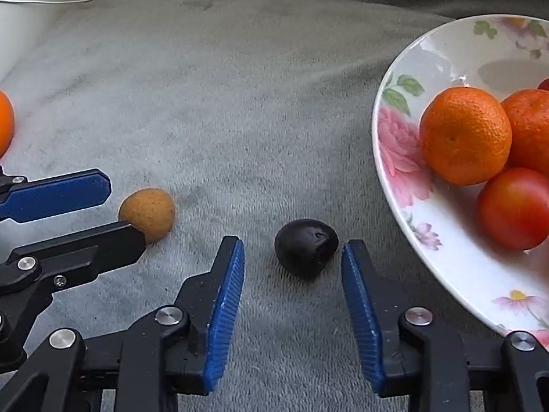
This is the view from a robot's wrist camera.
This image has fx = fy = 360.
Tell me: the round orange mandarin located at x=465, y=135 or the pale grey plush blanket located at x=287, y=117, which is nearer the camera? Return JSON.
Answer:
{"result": "round orange mandarin"}
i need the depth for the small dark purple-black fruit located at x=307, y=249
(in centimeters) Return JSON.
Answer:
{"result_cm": 12.9}
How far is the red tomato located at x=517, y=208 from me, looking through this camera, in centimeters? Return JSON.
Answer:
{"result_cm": 10.8}
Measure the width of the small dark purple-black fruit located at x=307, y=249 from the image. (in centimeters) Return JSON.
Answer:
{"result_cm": 2.2}
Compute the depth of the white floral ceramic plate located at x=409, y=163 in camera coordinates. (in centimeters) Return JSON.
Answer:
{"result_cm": 13.2}
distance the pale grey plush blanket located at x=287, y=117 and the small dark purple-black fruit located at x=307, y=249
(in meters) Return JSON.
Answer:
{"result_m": 0.081}
